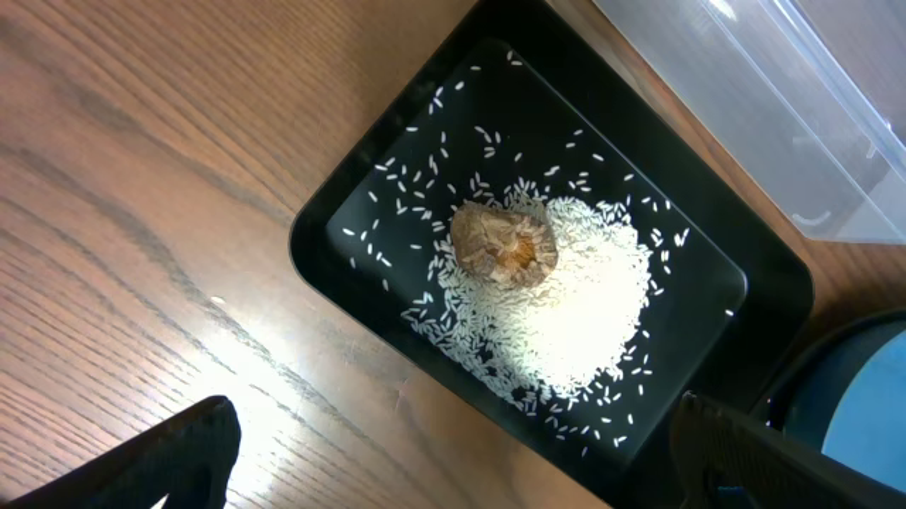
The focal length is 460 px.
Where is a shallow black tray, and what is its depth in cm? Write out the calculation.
Location: (540, 99)
Endpoints: (457, 392), (674, 135)
Apparent size = √((674 - 457)² + (392 - 135)²) = 336 px
Physical size ≈ 19.4 cm
Distance = focal length · physical size / apparent size = 460 · 19.4 / 336 = 26.6 cm
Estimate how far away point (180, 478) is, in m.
0.08
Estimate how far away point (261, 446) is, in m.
0.25
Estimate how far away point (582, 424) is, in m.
0.29
